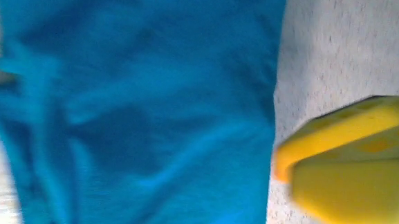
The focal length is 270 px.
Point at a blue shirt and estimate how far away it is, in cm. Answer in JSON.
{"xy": [135, 113], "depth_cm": 13.5}
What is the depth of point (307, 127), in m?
0.13
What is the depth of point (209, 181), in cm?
16.1
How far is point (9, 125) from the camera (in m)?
0.13
